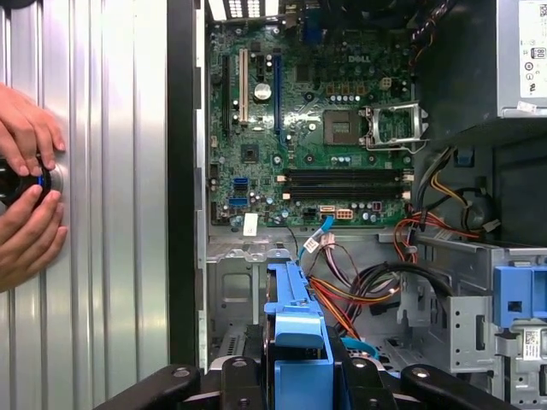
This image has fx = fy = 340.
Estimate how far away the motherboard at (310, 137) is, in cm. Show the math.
Physical size ~ 23.0 cm
Edge pixels: (310, 29), (310, 225)
Apparent size = 225 - 29 = 196 px
Distance from the camera = focal length * physical size / apparent size = 340 * 23.0 / 196 = 39.9 cm
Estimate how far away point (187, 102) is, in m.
0.248
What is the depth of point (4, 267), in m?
0.378
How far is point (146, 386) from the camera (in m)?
0.096
